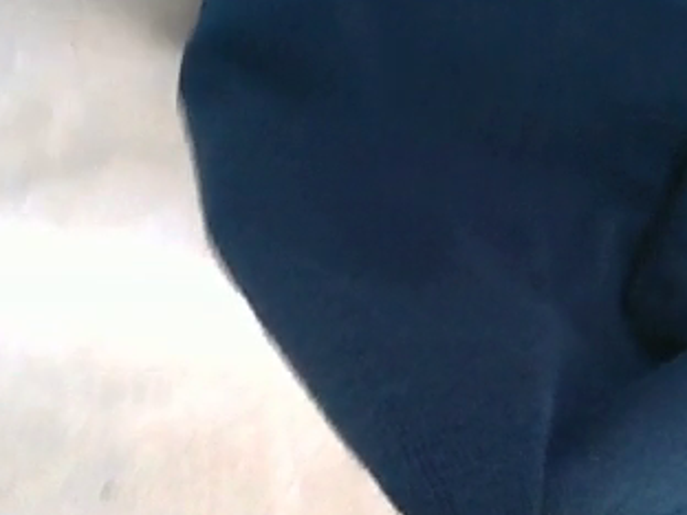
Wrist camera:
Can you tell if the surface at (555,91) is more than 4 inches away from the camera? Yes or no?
Yes.
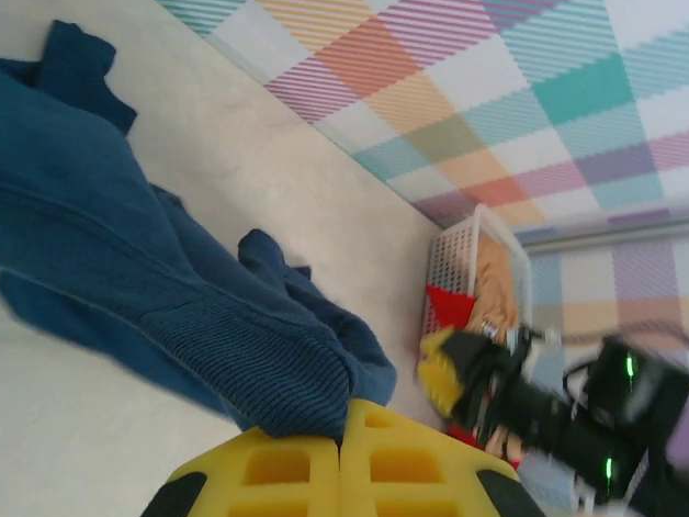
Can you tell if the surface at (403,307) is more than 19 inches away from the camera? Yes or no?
Yes.
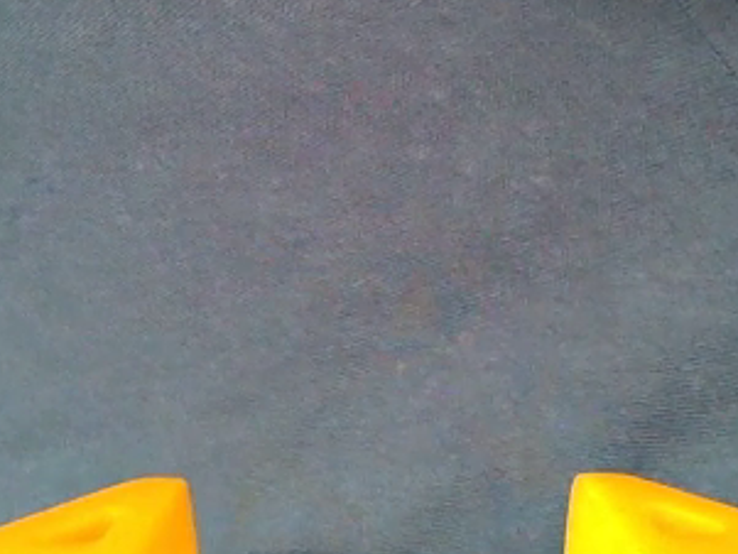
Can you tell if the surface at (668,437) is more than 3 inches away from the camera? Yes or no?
Yes.
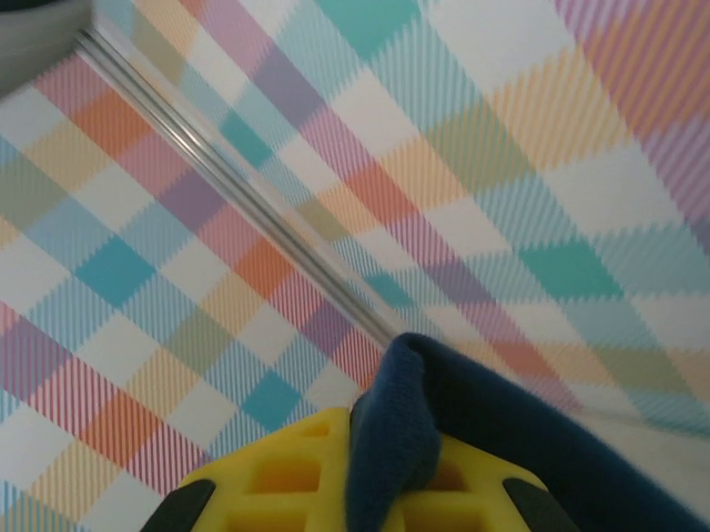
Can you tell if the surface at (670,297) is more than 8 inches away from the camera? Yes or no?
Yes.
